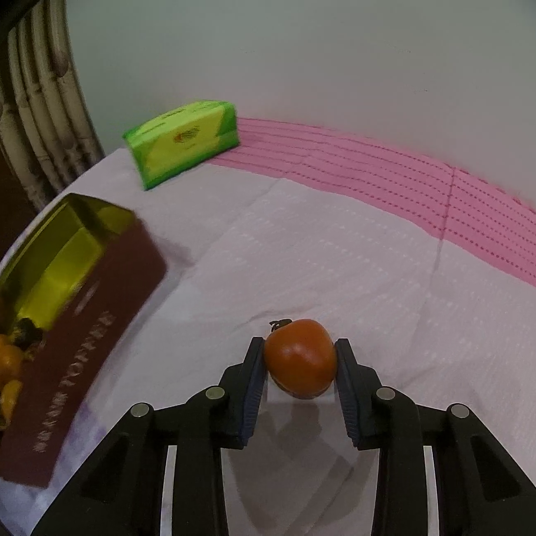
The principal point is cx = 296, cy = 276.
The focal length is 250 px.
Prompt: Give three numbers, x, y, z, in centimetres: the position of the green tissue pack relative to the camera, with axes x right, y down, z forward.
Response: (-12.5, -16.4, 23.4)

